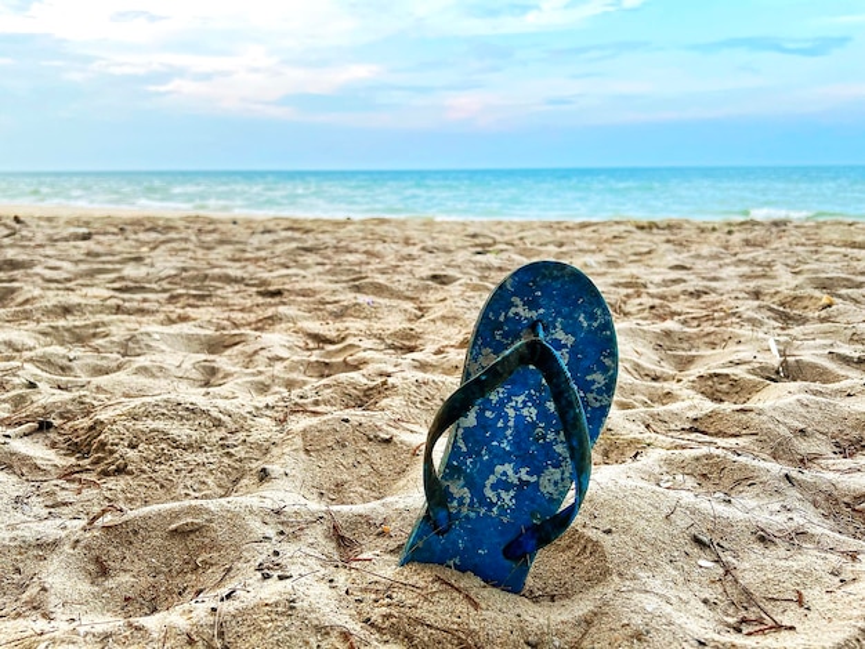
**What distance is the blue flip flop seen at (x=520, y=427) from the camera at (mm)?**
618 mm.

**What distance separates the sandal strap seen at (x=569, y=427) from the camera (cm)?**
53.9 cm.

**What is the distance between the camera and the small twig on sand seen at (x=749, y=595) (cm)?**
61.1 cm.

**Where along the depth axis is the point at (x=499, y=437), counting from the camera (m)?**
0.618 m.

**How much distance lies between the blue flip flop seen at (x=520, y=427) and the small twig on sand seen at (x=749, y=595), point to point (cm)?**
17.0 cm.

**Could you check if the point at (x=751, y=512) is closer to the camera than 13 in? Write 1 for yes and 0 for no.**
0

